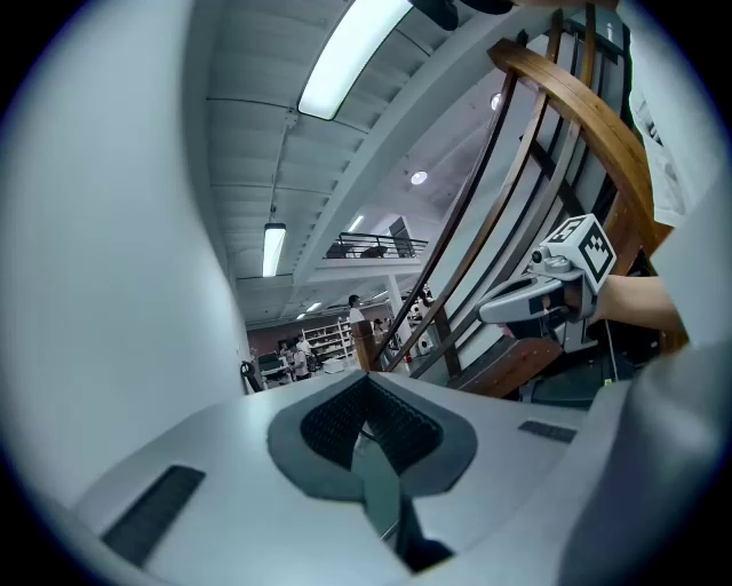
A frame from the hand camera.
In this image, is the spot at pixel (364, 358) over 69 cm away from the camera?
yep
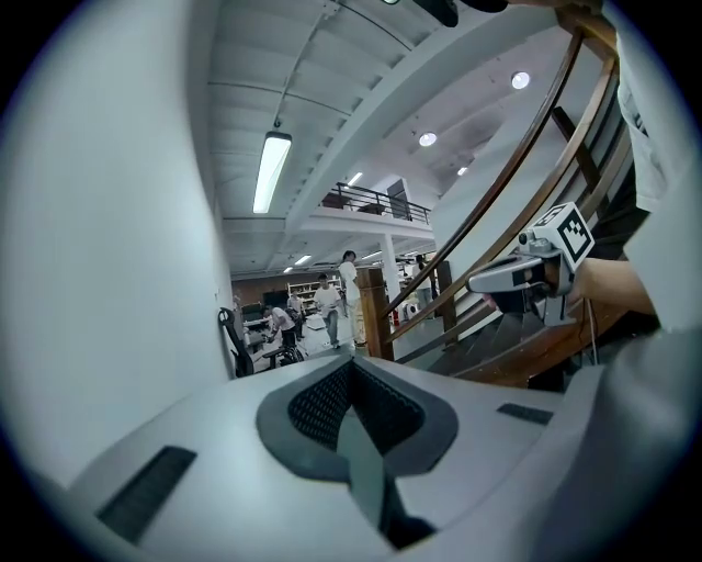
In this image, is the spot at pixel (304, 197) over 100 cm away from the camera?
yep
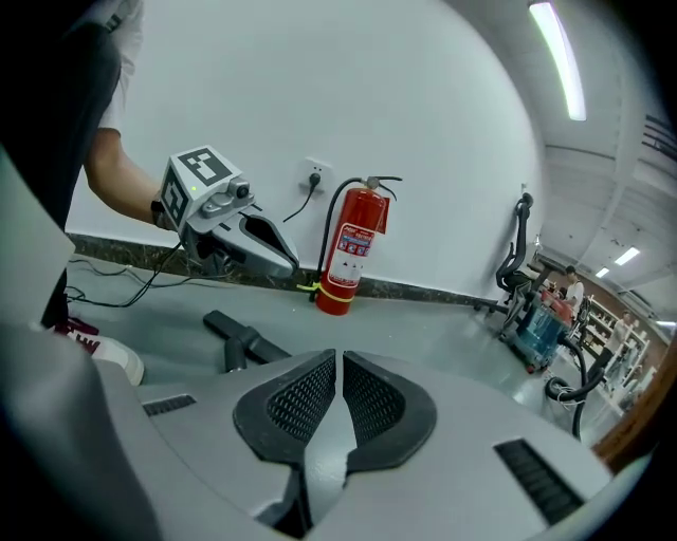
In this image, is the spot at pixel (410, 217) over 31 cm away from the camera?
yep
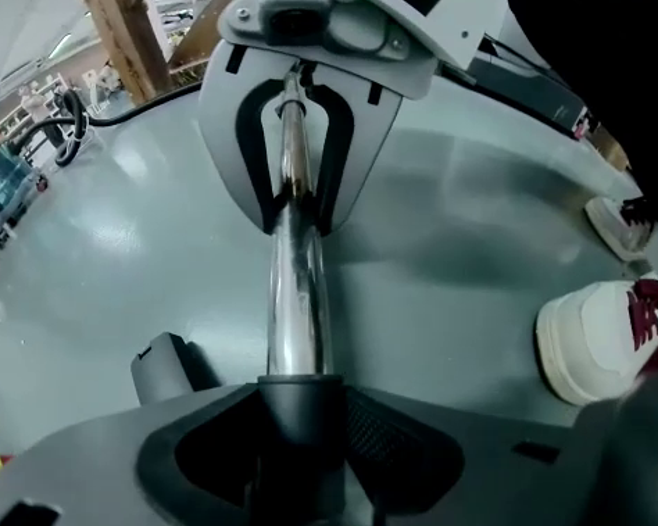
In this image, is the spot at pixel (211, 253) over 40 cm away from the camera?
nope
